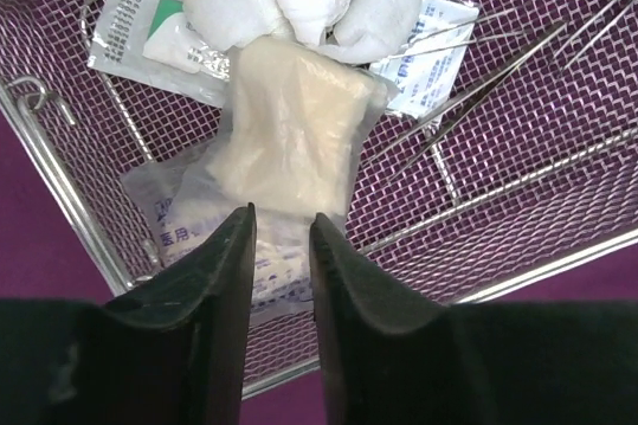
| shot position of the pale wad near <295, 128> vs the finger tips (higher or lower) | higher |
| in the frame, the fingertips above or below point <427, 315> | above |
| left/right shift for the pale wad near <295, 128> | 0.6 cm right |
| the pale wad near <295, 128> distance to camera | 24.3 cm |
